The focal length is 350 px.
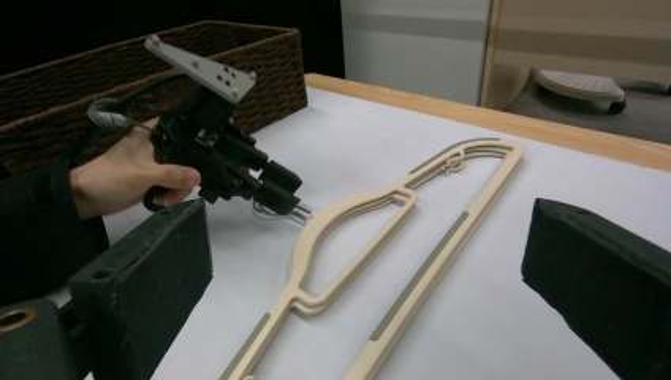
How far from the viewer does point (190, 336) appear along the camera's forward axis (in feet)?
0.843

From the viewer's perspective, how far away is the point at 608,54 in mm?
1137

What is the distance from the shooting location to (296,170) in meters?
0.419

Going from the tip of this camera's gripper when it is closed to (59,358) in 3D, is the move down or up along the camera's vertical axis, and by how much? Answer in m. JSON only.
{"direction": "down", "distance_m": 0.016}

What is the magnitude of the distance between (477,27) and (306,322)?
142.6 centimetres

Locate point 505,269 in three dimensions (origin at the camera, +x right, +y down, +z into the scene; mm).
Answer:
(133, 63, 268)

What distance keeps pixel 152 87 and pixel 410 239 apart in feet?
0.886

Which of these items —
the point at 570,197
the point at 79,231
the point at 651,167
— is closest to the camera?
the point at 79,231

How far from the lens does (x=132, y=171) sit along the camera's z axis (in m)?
0.288

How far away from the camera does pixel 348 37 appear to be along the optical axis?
1.722 meters

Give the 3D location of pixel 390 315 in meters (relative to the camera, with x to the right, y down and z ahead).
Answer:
(0.039, 0.089, 0.241)

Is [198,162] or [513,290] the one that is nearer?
[513,290]

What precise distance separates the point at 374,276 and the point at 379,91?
42.7cm

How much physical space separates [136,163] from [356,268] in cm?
20.5

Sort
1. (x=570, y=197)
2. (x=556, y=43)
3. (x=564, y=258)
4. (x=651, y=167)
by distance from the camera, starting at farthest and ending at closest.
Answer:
(x=556, y=43) → (x=651, y=167) → (x=570, y=197) → (x=564, y=258)

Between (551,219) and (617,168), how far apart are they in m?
0.349

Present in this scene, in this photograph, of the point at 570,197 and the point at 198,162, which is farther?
the point at 570,197

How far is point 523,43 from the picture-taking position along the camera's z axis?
128.9cm

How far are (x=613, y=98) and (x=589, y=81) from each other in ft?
0.458

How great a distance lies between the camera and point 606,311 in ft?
0.239

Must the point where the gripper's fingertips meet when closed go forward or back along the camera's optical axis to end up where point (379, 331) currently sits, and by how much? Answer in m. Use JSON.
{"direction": "forward", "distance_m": 0.119}

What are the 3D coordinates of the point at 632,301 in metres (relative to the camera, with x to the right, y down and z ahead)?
(0.059, 0.022, 0.067)

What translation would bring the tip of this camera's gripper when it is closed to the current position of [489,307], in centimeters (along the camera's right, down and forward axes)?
(10.2, 7.8, 13.2)

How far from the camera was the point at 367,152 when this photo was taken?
43.1cm

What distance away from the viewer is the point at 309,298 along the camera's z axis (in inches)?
10.21

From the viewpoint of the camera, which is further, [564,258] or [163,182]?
[163,182]

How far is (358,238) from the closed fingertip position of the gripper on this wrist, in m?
0.208
